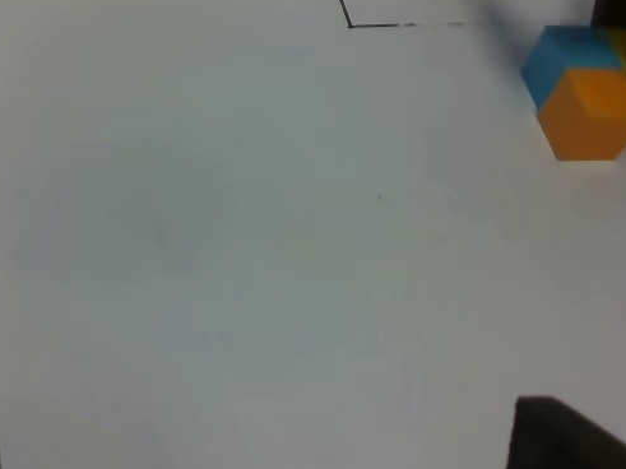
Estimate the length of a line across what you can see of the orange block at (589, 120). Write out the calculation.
Physical size ≈ 5.4 cm
Edges: (589, 69), (589, 159)
Apparent size = 159 − 69 = 90 px
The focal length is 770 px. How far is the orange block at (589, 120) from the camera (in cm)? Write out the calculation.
Distance from the camera = focal length × physical size / apparent size = 770 × 5.4 / 90 = 46.2 cm
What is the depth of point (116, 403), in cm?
35.7
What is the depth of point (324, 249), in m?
0.419
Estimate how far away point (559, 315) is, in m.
0.412
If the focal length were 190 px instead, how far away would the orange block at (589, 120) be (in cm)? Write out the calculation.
Distance from the camera = focal length × physical size / apparent size = 190 × 5.4 / 90 = 11.4 cm
